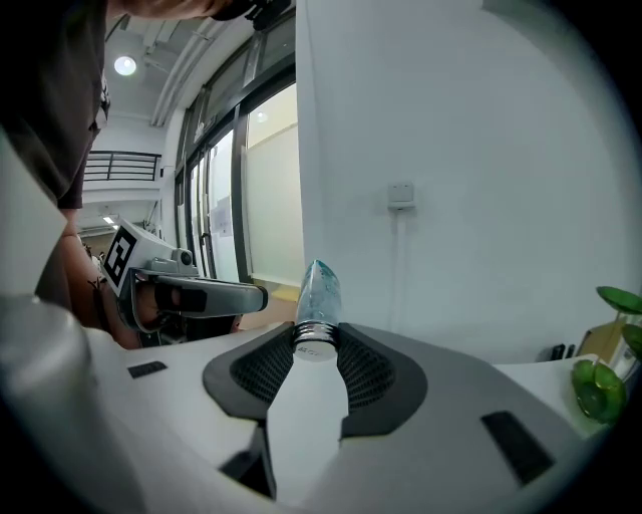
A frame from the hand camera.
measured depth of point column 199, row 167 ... 1769 millimeters.
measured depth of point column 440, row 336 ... 436 millimeters.
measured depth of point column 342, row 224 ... 575 millimeters.
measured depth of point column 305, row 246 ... 648 millimeters.
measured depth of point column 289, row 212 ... 1128 millimeters.
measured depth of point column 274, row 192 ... 1182 millimeters.
